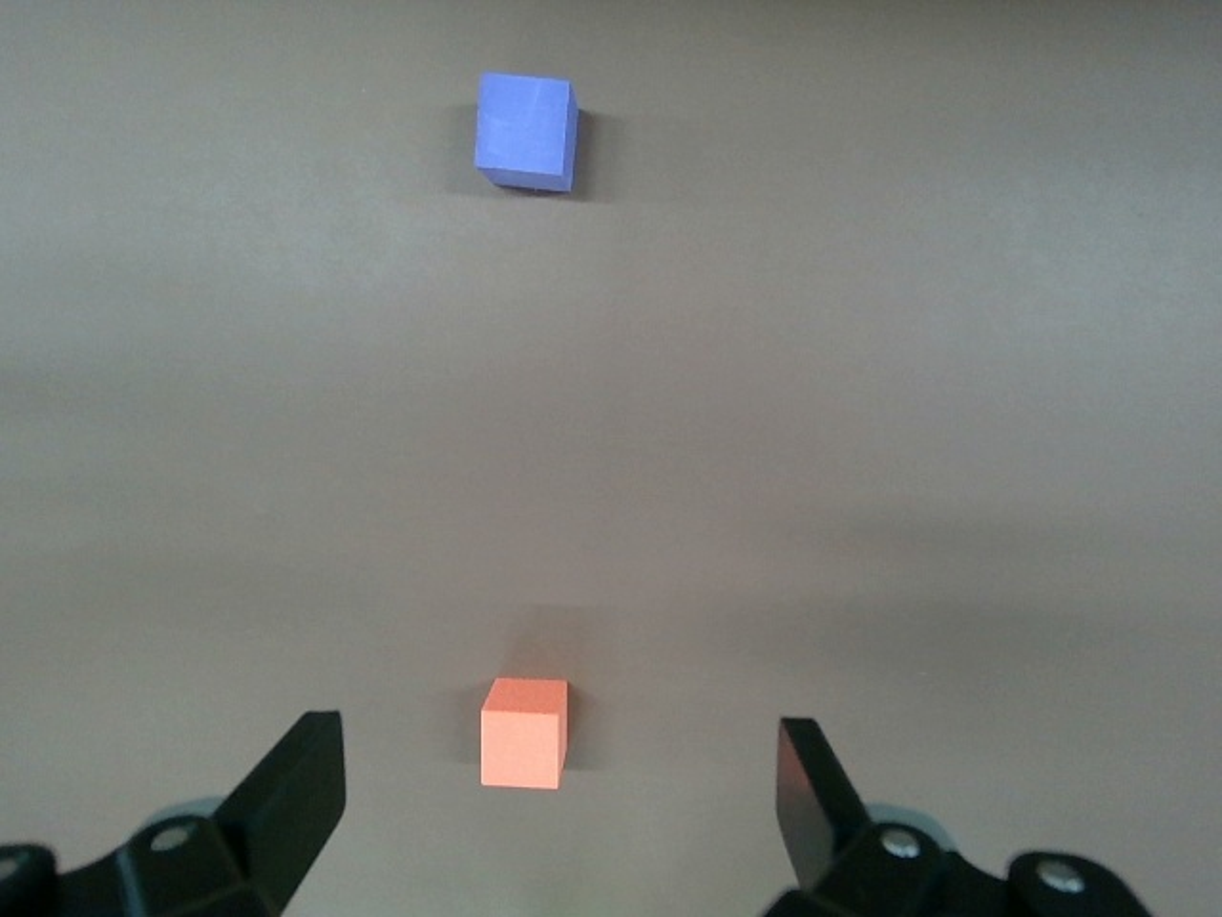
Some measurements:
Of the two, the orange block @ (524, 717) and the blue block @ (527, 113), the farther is the orange block.
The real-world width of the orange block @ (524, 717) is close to 6 centimeters.
